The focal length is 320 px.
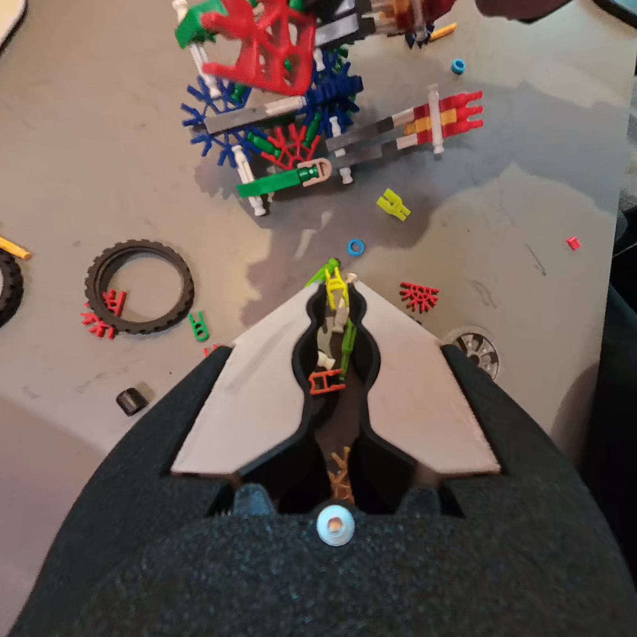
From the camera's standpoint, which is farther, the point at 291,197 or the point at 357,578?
the point at 291,197

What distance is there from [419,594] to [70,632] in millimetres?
45

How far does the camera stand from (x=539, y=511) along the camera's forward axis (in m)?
0.05

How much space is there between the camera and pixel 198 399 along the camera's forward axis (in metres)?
0.08

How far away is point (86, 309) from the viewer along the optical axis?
158mm

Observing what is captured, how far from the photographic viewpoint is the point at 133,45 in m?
0.19

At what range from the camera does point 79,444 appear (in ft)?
0.48

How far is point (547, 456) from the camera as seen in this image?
0.204ft

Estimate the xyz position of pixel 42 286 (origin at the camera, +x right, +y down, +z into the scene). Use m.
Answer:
(-0.124, -0.014, 0.157)

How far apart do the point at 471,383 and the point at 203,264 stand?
0.456 feet

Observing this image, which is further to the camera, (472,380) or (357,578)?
(472,380)

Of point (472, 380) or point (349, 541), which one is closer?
point (349, 541)

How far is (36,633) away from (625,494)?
0.749 ft

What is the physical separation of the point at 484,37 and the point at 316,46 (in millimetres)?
164

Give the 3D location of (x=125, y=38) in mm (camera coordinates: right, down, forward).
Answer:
(-105, -154, 188)

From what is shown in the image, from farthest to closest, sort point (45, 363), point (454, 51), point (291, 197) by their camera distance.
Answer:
point (454, 51) → point (291, 197) → point (45, 363)

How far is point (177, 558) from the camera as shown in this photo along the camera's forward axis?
0.05 metres

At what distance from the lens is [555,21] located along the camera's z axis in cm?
24.5

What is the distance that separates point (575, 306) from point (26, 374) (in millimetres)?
296

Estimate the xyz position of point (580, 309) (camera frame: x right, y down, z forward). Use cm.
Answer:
(17.0, -0.5, 19.7)

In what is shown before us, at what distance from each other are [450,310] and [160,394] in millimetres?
157

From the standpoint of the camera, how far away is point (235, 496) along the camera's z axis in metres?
0.06

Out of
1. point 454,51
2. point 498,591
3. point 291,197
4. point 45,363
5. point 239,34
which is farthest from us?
point 454,51
